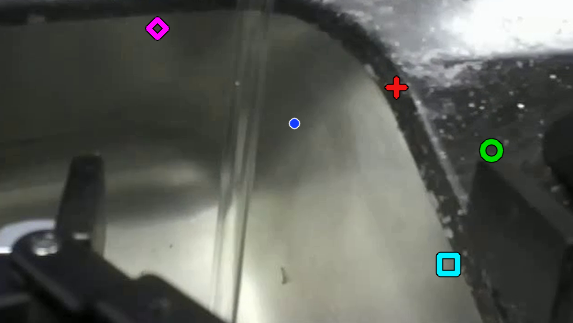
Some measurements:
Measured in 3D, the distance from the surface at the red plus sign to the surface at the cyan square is 2in.
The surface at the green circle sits 8in from the camera.
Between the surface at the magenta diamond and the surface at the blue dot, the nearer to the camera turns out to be the surface at the magenta diamond.
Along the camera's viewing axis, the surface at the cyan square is 8in out.
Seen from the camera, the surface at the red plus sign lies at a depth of 8in.
